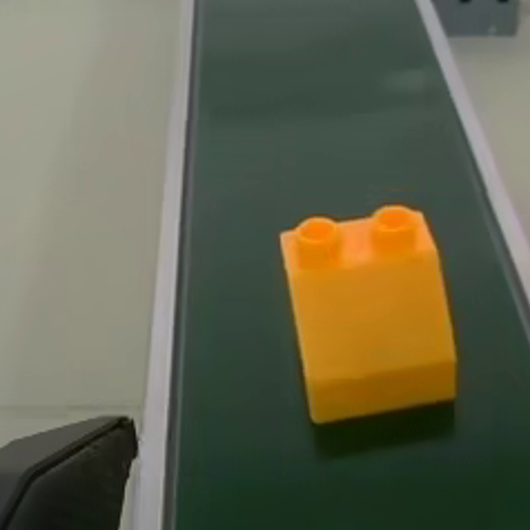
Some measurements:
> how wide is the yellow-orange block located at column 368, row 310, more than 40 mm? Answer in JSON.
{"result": false}
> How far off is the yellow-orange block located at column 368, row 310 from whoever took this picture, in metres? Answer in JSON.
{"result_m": 0.172}
